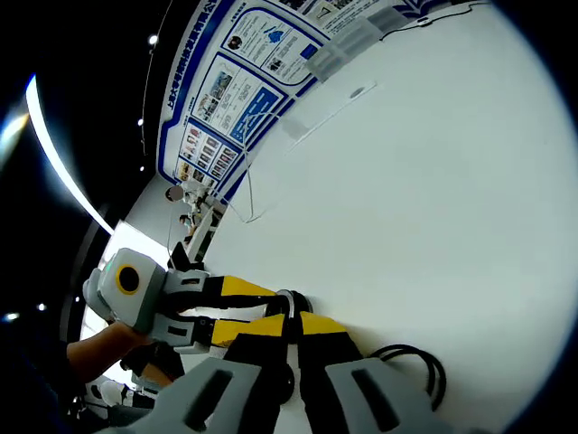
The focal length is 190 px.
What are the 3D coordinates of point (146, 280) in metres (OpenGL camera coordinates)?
(-0.127, -0.049, -0.125)

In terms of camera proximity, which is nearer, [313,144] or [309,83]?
[313,144]

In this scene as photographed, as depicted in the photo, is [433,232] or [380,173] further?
[380,173]

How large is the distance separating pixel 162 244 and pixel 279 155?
411.8cm

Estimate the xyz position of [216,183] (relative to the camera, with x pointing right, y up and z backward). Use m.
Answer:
(-1.455, 0.784, -3.384)

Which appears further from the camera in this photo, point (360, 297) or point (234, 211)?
point (234, 211)

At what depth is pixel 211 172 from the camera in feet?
10.379

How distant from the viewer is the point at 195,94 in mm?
1864

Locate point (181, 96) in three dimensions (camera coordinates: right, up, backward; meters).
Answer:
(-1.536, 1.773, -1.881)

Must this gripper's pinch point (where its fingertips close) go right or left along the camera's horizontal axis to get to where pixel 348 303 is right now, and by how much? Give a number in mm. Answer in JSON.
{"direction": "right", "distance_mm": 31}

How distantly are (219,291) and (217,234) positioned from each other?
590 mm

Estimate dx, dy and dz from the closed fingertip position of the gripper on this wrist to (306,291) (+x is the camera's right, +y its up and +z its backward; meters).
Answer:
(0.007, 0.007, -0.025)

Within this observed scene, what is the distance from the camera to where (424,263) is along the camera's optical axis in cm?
8.4

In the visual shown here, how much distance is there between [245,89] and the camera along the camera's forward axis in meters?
1.789

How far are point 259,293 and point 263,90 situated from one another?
2.304m

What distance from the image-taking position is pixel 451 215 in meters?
0.081

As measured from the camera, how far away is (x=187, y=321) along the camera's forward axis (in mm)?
126

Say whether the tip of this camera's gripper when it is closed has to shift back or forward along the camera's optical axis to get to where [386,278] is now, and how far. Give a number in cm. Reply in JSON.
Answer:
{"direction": "back", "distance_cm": 2.5}

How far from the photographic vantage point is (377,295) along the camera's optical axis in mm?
99

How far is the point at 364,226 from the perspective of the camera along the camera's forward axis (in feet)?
0.450

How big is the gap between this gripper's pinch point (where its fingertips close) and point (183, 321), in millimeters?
97

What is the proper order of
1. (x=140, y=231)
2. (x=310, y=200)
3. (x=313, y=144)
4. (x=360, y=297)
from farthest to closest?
(x=140, y=231) > (x=313, y=144) > (x=310, y=200) > (x=360, y=297)

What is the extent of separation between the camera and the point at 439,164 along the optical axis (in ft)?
0.328

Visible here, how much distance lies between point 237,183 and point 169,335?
11.174ft

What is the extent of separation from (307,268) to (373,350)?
0.096 m

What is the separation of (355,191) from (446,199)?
0.088 metres

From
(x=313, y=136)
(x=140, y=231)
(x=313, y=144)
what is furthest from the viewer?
(x=140, y=231)
